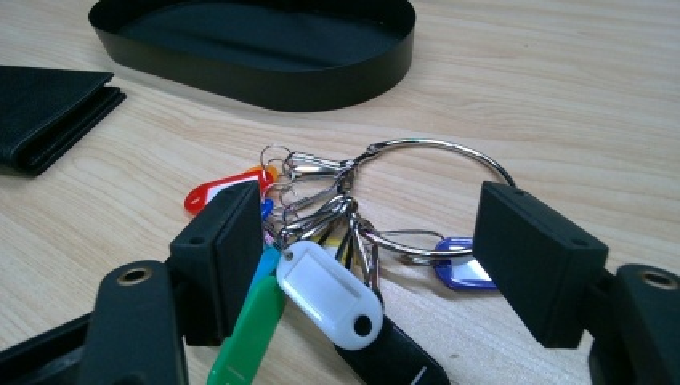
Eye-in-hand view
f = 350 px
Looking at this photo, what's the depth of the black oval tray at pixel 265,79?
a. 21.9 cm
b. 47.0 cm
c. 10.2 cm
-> a
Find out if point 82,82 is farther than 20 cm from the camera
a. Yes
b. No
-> a
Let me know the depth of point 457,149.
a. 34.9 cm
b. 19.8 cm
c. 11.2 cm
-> b
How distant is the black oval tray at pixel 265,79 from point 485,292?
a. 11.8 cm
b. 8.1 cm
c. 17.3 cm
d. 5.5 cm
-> c
